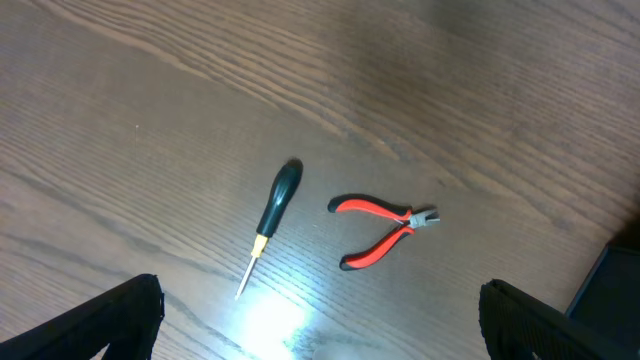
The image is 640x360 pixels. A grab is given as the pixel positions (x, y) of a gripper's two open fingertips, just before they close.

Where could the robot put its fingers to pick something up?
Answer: [[258, 203], [292, 220]]

